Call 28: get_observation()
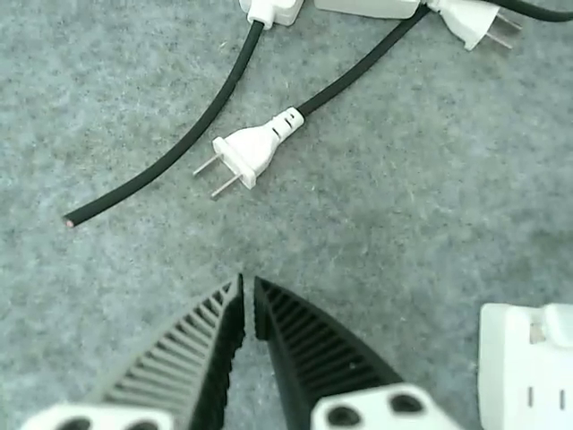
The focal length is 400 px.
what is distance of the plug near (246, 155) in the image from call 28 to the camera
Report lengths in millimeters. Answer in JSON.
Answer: {"result_mm": 165}
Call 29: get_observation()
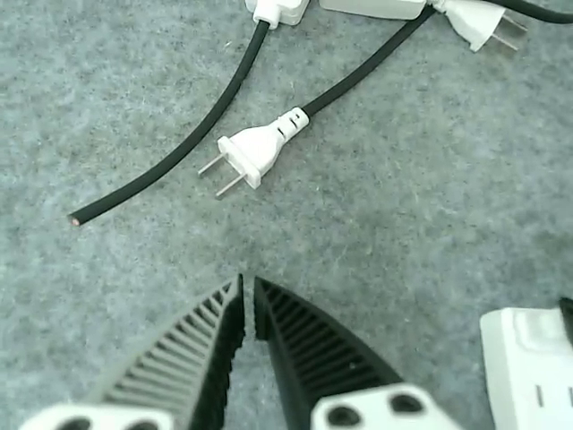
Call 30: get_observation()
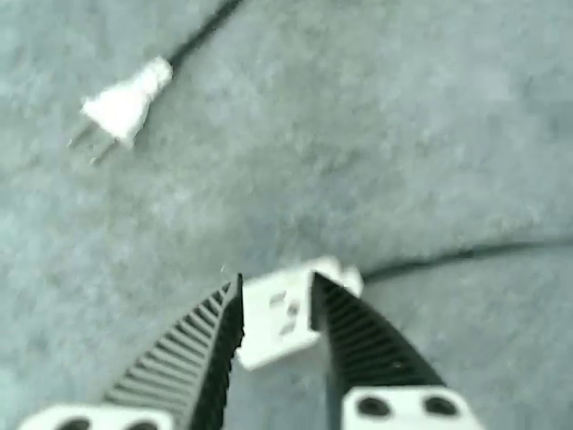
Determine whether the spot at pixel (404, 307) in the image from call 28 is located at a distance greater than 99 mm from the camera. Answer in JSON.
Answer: {"result": true}
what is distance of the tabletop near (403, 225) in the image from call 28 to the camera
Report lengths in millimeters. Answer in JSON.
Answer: {"result_mm": 176}
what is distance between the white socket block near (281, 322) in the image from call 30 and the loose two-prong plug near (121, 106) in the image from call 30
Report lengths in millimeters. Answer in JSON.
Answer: {"result_mm": 111}
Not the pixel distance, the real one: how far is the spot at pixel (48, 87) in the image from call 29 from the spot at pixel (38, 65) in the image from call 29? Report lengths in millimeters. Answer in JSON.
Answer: {"result_mm": 12}
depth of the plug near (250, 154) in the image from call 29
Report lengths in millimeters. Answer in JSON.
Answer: {"result_mm": 165}
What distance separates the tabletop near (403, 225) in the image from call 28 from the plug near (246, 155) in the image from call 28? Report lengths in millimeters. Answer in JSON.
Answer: {"result_mm": 74}
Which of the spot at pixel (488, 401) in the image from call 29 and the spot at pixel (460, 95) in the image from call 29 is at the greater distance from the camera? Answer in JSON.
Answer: {"result": "spot at pixel (460, 95) in the image from call 29"}
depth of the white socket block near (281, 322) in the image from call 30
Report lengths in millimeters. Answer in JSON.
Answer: {"result_mm": 163}
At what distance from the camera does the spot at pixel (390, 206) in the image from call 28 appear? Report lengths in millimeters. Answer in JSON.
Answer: {"result_mm": 178}
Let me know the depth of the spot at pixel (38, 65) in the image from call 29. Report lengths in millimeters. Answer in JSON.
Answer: {"result_mm": 182}
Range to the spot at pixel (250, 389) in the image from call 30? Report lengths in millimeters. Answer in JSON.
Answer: {"result_mm": 173}
